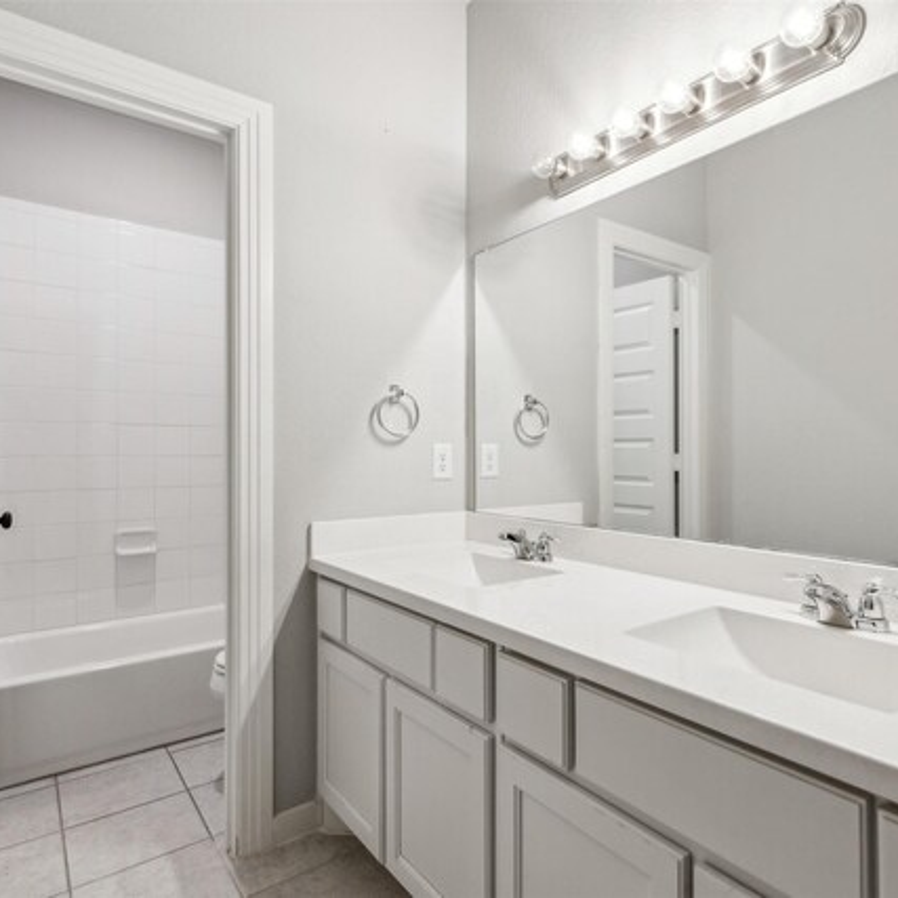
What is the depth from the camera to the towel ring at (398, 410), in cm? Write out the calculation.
Opposite edges: (414, 395), (376, 438)
Physical span across the line of sight ≈ 18.0 cm
Span in pixels = sqrt((414 - 376)^2 + (438 - 395)^2) = 57 px
Focal length ≈ 640 px
Depth = focal length * physical span / span in pixels = 640 * 18.0 / 57 = 202.1 cm
